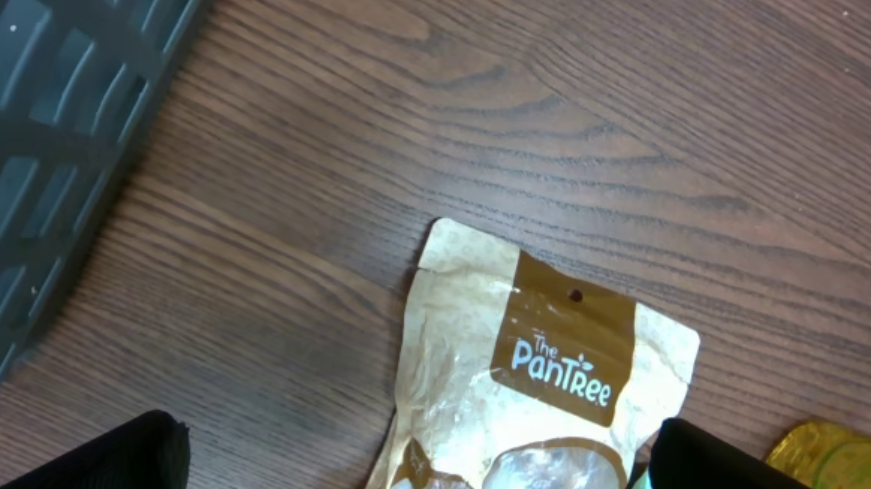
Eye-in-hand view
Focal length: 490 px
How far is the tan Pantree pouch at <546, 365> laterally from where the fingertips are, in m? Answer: right 0.060 m
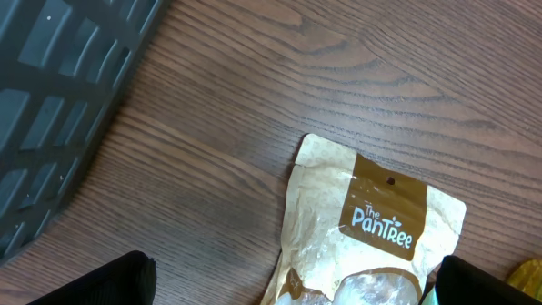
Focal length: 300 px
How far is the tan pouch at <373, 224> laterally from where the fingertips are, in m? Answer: right 0.060 m
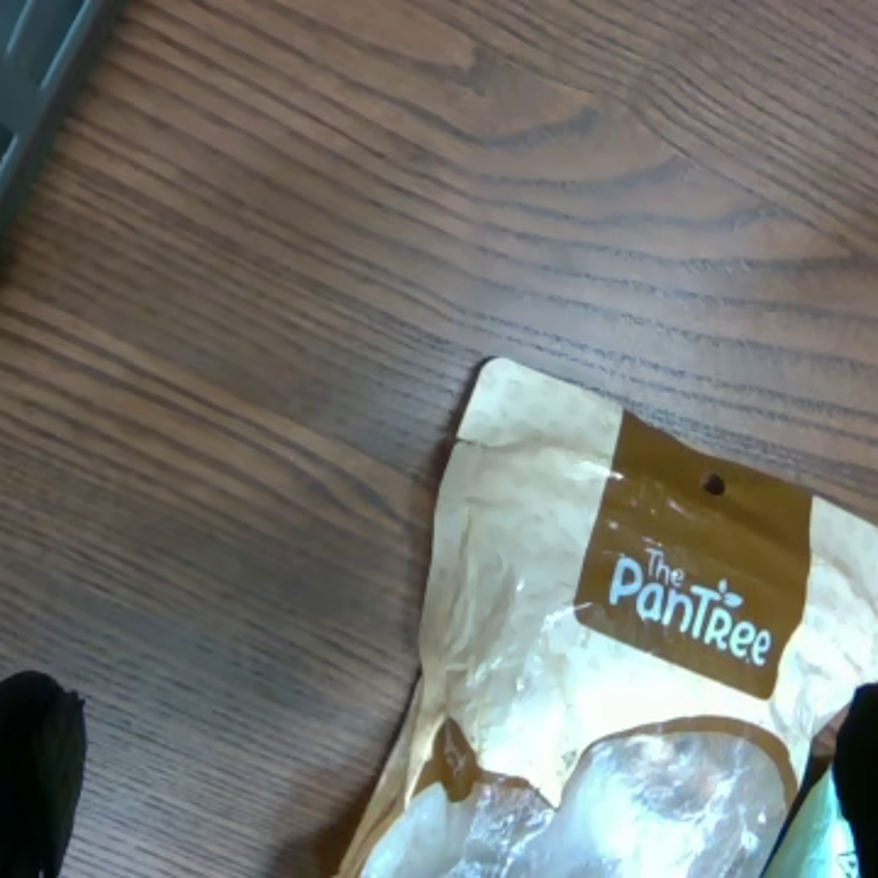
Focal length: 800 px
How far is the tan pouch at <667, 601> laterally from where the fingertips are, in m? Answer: right 0.060 m
